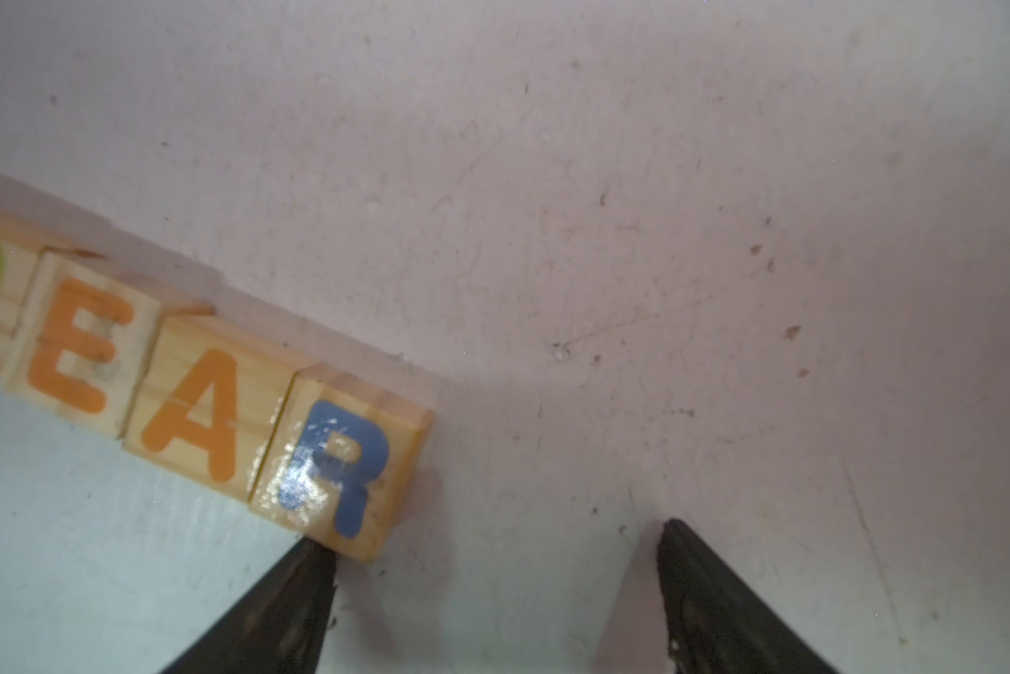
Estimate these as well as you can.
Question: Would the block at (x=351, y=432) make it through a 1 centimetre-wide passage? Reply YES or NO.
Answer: NO

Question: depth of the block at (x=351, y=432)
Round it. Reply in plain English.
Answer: Maybe 9 centimetres.

